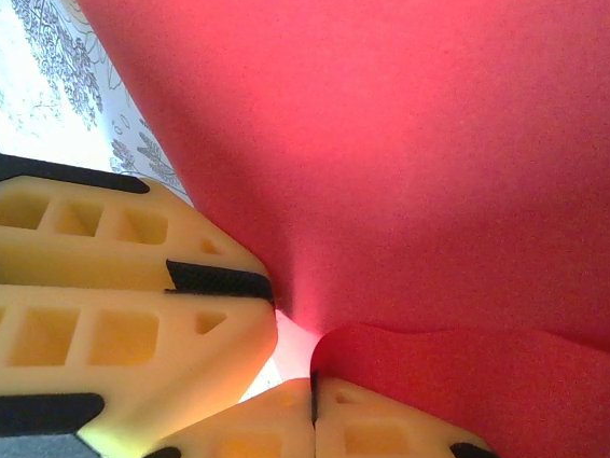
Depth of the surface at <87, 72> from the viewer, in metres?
0.137 m.

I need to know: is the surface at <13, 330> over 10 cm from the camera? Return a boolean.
False

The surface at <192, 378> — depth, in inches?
2.7 in.

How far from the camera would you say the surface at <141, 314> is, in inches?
2.9 in.

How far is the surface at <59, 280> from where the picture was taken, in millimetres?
82 mm.

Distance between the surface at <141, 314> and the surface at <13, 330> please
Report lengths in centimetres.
1.9 cm.

